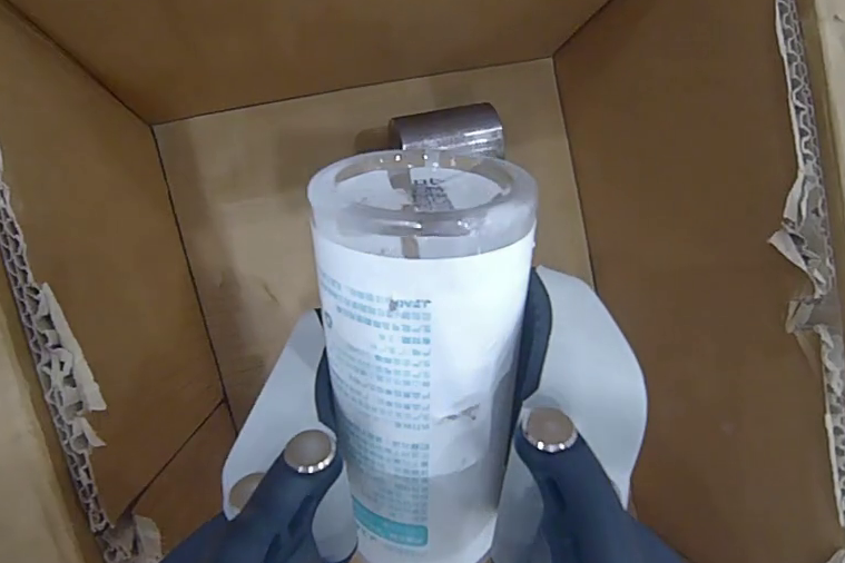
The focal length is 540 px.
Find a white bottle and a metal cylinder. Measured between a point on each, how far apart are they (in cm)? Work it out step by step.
White bottle: at (423, 243), depth ≈ 8.0 cm
Metal cylinder: at (468, 129), depth ≈ 25.9 cm
Difference in the image plane ≈ 7.3 cm
Depth difference = 25.9 - 8.0 = 17.9 cm
Distance = √(difference in the image plane² + depth difference²) = √(7.3² + 17.9²) = 19.3 cm
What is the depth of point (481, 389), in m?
0.094
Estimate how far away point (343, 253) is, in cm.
8.4
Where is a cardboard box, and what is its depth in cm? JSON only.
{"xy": [795, 96], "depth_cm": 16.2}
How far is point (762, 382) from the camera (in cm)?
20.2
